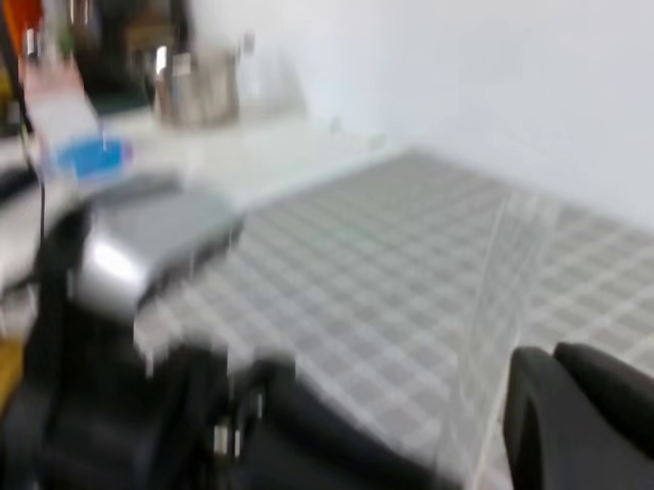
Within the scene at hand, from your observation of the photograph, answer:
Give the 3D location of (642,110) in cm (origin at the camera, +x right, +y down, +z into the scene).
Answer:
(39.0, -18.1, 74.8)

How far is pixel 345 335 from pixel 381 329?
38 millimetres

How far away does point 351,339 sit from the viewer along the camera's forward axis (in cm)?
63.0

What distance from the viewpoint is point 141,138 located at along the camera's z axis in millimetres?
1283

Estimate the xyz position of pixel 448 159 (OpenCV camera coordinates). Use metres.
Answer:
(0.222, -0.171, 1.044)

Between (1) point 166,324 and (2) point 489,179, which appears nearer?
(1) point 166,324

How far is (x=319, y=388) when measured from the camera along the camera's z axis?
56.8cm

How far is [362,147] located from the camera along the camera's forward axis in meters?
1.143

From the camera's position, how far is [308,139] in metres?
1.214

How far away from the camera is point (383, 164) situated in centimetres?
104.8

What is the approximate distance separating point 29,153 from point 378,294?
816 millimetres

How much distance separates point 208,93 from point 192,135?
98mm

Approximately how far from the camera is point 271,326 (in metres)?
0.659

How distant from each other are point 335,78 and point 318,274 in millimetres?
632

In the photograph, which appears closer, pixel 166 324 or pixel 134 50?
pixel 166 324

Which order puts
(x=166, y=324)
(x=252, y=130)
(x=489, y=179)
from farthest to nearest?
(x=252, y=130) → (x=489, y=179) → (x=166, y=324)

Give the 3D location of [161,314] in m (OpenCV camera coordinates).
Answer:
(-0.171, 0.059, 0.693)

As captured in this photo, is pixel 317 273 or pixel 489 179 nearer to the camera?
pixel 317 273

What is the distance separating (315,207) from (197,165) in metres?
0.313

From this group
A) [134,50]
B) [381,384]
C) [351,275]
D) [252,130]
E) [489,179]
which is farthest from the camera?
[134,50]

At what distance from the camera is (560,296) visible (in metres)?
0.671

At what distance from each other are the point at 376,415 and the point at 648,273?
1.251 feet

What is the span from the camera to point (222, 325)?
0.667m
